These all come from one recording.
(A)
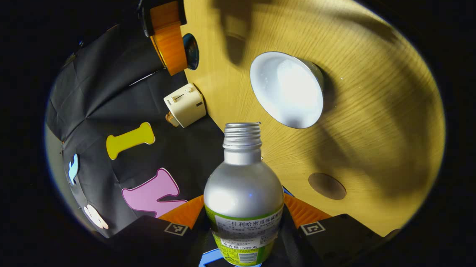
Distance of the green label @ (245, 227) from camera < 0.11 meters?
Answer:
yes
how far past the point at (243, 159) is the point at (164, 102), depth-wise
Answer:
around 0.521 meters
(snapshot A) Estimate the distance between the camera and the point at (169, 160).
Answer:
around 0.414 meters
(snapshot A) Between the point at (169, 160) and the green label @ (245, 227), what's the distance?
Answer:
around 0.429 meters
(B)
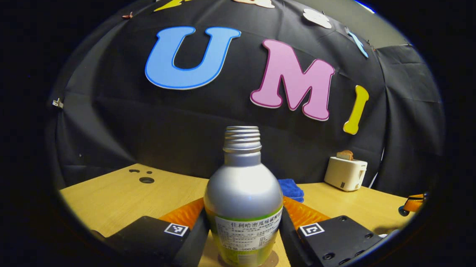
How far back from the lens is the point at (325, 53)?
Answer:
around 0.350 meters
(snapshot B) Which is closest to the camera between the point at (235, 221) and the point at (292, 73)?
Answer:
the point at (235, 221)
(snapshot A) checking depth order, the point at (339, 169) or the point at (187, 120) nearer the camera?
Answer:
the point at (339, 169)
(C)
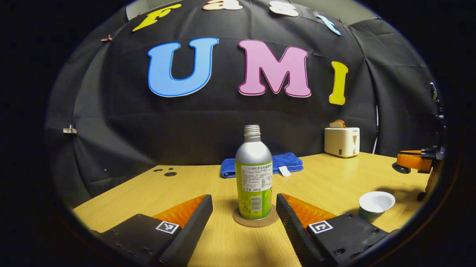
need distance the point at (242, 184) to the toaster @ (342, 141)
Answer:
around 0.550 meters
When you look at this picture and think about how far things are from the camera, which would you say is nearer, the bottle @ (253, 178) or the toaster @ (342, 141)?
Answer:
the bottle
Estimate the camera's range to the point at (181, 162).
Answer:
around 0.484 meters
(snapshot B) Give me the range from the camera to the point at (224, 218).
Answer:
around 0.065 meters
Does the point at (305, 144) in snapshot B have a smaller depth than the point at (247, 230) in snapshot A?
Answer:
no
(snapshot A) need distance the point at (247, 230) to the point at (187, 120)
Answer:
around 0.500 meters
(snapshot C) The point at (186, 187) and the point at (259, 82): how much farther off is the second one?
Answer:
around 0.146 meters
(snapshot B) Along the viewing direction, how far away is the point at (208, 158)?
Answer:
around 0.363 meters
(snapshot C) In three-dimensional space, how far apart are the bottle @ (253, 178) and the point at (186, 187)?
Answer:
around 0.237 meters
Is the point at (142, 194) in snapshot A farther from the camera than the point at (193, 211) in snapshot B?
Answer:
yes
